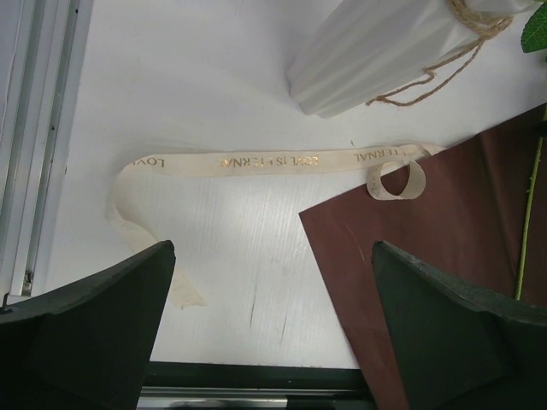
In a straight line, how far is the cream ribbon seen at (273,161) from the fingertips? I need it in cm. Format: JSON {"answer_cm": 23.3}
